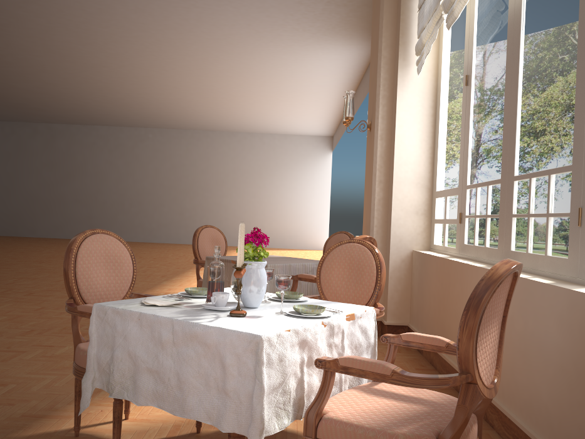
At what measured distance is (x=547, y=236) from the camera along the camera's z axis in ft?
8.70

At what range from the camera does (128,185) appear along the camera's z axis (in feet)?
63.8

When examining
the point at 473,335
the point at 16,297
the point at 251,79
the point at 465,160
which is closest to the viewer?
the point at 473,335

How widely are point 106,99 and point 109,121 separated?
12.3 feet

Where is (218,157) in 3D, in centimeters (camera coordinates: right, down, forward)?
(-259, -218, 1946)

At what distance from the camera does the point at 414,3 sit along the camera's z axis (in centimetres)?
487

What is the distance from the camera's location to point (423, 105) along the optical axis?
4.87 metres

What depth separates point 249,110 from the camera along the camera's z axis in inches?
610

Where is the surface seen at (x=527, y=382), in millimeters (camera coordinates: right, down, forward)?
(1037, 721, 2450)

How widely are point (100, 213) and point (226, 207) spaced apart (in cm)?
441

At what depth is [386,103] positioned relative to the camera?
5054mm

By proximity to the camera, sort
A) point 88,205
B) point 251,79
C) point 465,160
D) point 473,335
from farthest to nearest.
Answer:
point 88,205 → point 251,79 → point 465,160 → point 473,335

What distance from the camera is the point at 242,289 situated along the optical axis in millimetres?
2064

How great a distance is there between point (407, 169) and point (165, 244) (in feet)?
49.1

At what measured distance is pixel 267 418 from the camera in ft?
5.40

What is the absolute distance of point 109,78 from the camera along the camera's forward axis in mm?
12505

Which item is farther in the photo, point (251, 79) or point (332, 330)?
point (251, 79)

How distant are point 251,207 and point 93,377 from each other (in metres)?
17.5

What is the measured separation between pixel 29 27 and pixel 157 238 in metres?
11.0

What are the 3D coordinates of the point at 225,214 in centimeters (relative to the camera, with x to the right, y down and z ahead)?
(-235, -19, 1945)

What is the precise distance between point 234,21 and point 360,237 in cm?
568

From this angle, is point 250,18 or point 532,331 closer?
point 532,331

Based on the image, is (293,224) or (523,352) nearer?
(523,352)
